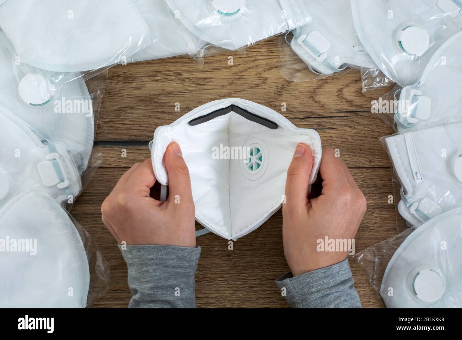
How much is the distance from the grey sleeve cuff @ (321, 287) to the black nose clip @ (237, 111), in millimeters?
185 millimeters
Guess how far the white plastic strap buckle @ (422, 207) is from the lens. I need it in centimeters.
53.3 centimeters
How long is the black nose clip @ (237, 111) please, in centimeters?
8.4 centimeters
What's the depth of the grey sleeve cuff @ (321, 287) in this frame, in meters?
0.484 meters
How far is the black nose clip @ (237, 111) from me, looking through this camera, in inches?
19.4 inches
